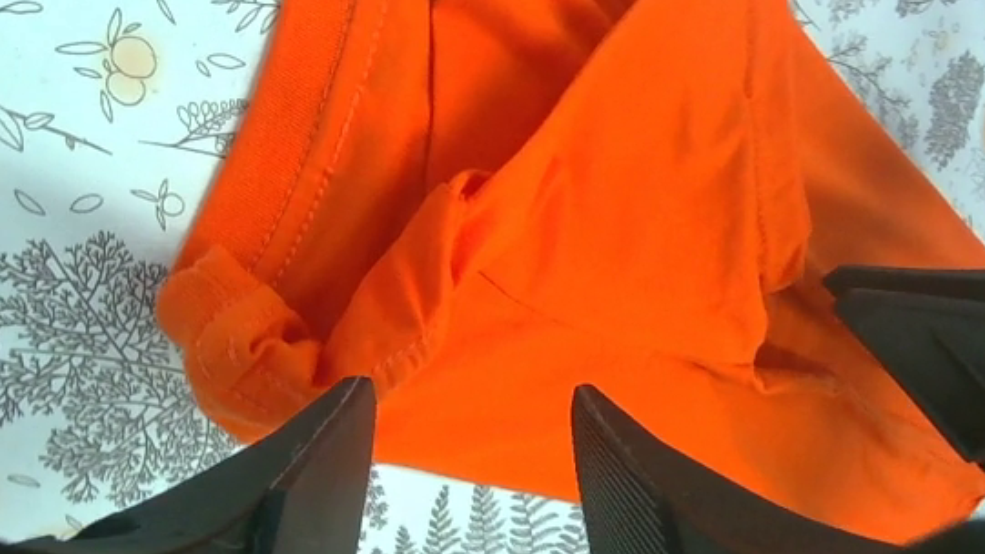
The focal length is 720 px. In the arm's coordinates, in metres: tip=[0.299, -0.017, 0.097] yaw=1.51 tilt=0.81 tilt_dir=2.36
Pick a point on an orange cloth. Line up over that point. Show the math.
Orange cloth: at (550, 152)
Going straight down, the gripper lands at: (381, 343)
Error right in the image ~ 0.072 m
Error up in the image ~ 0.042 m
Image right, in the arm's axes = (cos(yaw), sin(yaw)) = (cos(1.51), sin(1.51)) = (0.061, 0.998)
Image up, in the arm's axes = (-sin(yaw), cos(yaw)) = (-0.998, 0.061)
Move = error right * image right + error up * image up = 0.072 * (0.061, 0.998) + 0.042 * (-0.998, 0.061) = (-0.038, 0.074) m
Goal = tip + move = (0.299, -0.017) + (-0.038, 0.074) = (0.261, 0.057) m
Distance to move = sqrt((-0.038)**2 + 0.074**2) = 0.083 m
Lined up before the move (within 0.02 m)? 0.083 >= 0.02, so no
